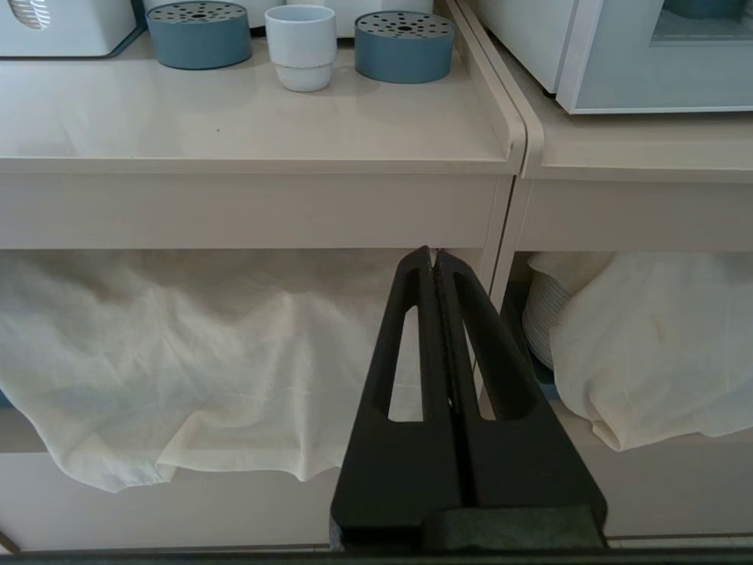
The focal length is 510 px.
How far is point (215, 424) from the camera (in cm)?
77.1
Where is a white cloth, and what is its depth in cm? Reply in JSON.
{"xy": [173, 358], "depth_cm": 74.3}
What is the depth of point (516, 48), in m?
0.617
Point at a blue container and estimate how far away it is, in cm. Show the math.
Location: (201, 38)
Edges: (152, 39), (249, 30)
Span in pixels = sqrt((249 - 152)**2 + (39 - 30)**2) = 97 px
Real span ~ 11.2 cm
Distance from the camera = focal length * real span / span in pixels = 510 * 11.2 / 97 = 58.9 cm
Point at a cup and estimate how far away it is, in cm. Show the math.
Location: (306, 28)
Edges: (268, 50), (336, 46)
Span in pixels = sqrt((336 - 268)**2 + (50 - 46)**2) = 68 px
Real span ~ 7.0 cm
Distance from the camera = focal length * real span / span in pixels = 510 * 7.0 / 68 = 52.5 cm
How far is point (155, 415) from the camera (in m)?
0.784
